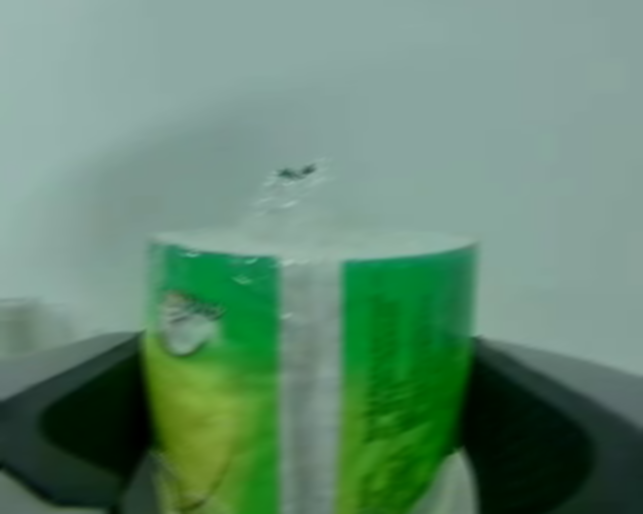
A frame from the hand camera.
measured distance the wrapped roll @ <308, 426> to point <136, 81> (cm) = 24.4
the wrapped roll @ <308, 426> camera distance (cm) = 8.3
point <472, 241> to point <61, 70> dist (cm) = 36.2
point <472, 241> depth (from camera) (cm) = 15.2
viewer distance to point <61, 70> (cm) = 23.0
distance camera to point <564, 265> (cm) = 14.6
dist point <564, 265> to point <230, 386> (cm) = 15.3
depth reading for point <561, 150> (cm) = 13.7
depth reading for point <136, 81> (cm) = 20.2
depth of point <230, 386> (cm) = 8.1
